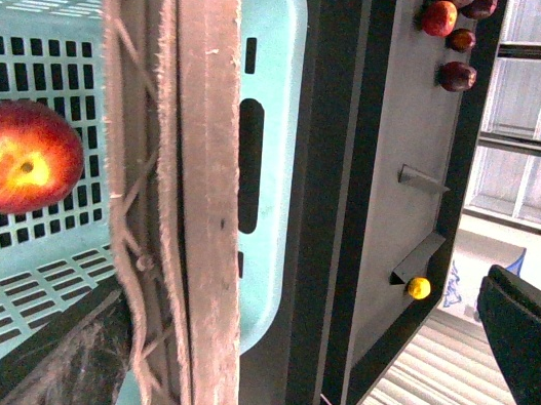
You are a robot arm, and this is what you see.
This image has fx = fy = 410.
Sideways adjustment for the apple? About 17.0 cm to the left.
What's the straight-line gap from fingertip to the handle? 3.6 cm in a straight line.
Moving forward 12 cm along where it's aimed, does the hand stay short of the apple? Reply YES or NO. YES.
